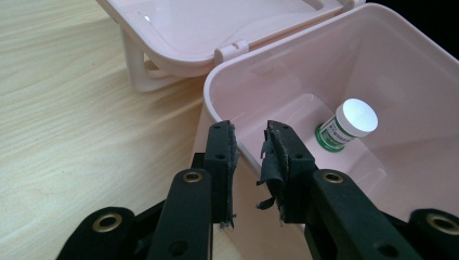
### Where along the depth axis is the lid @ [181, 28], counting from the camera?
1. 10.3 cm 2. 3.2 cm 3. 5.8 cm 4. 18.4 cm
4. 18.4 cm

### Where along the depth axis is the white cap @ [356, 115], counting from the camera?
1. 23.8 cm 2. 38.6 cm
1. 23.8 cm

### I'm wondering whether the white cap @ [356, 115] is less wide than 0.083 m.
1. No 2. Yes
2. Yes

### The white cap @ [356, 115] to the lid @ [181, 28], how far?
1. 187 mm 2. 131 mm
1. 187 mm

